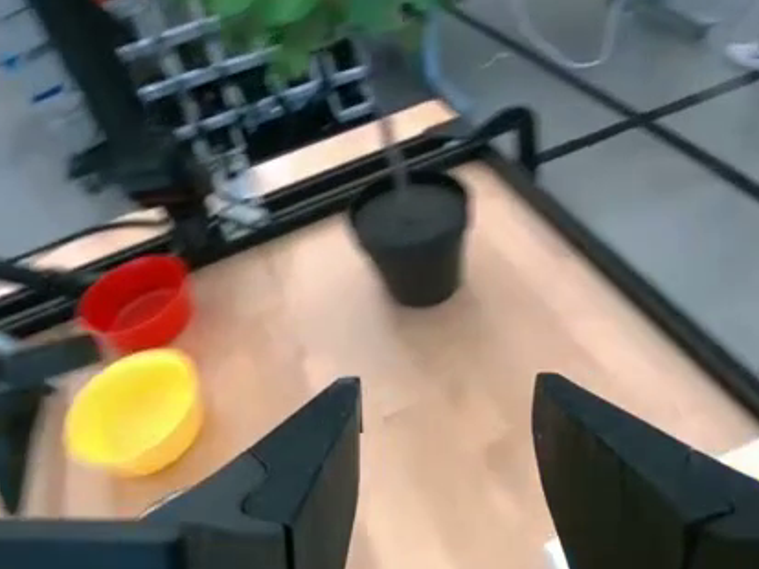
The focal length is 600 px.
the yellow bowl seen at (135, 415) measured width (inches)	4.9
